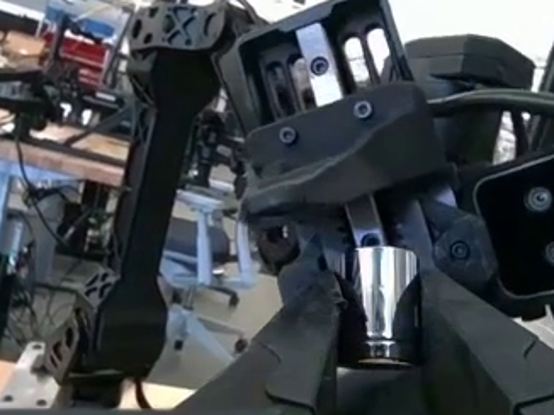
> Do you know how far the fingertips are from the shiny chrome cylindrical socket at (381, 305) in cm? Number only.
0.9
